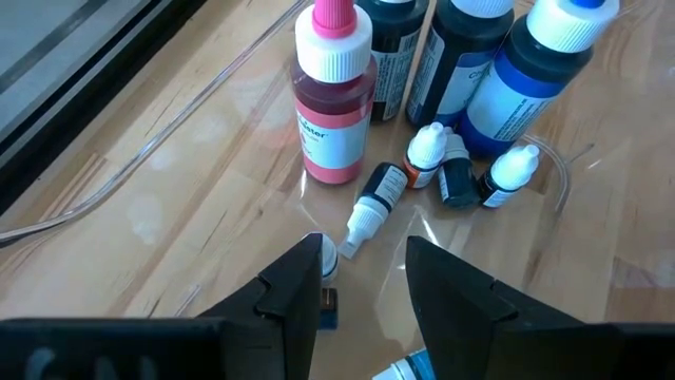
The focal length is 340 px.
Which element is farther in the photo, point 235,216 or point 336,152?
point 235,216

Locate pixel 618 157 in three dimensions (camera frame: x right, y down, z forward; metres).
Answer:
(0.178, -0.023, 0.216)

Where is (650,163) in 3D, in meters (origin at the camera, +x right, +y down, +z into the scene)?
(0.197, -0.019, 0.214)

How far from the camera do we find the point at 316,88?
13.1 centimetres

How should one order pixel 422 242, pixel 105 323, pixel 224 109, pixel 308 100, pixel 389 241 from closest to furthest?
pixel 105 323
pixel 422 242
pixel 308 100
pixel 389 241
pixel 224 109

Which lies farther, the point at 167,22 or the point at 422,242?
the point at 167,22

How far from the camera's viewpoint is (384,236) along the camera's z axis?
19.2cm

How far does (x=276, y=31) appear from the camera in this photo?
25.5 cm

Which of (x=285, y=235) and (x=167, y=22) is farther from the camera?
(x=167, y=22)

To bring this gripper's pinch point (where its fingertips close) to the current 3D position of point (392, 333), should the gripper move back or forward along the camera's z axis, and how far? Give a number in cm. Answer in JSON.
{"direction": "forward", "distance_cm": 6.2}

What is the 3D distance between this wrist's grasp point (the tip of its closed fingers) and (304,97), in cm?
6.7

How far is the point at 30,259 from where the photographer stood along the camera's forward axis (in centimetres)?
18.1

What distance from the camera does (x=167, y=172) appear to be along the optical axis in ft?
0.671

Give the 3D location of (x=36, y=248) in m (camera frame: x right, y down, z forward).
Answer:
(-0.165, 0.030, 0.184)

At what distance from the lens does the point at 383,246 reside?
0.622ft

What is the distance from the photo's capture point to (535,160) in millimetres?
157

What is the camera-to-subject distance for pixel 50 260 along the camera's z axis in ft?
0.595

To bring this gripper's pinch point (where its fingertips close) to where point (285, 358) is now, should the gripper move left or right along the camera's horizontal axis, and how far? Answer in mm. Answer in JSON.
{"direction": "left", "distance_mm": 19}

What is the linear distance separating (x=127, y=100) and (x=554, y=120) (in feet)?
0.937

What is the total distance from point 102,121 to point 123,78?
3.5 cm

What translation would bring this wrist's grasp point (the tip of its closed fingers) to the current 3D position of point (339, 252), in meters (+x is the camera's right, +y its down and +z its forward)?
(-0.010, 0.014, 0.078)

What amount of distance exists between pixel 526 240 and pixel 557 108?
10.2 cm

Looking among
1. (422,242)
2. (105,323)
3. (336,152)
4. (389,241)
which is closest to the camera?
(105,323)

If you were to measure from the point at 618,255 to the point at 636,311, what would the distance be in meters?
0.030

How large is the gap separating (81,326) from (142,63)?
0.255m

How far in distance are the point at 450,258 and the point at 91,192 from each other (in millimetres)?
207

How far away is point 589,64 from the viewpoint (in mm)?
248
